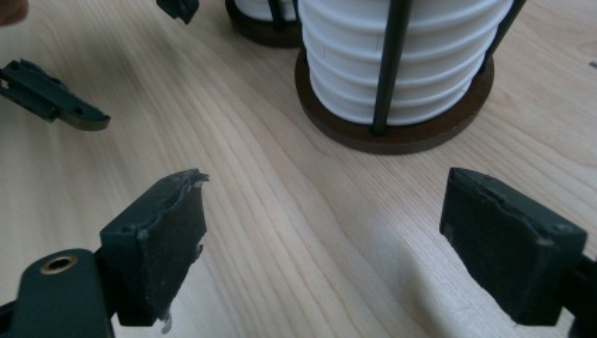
<question>What is the Euclidean distance between the surface at (465, 16) and the surface at (318, 226)?
A: 19.8cm
B: 10.4cm</question>
<answer>B</answer>
<question>In this picture, how far from the camera is the surface at (318, 226)?
A: 9.2cm
B: 25.0cm
C: 15.2cm
D: 5.6cm</question>
<answer>C</answer>
<question>Of the surface at (437, 211) and the surface at (134, 133), which has the smaller depth?
A: the surface at (437, 211)
B: the surface at (134, 133)</question>
<answer>A</answer>
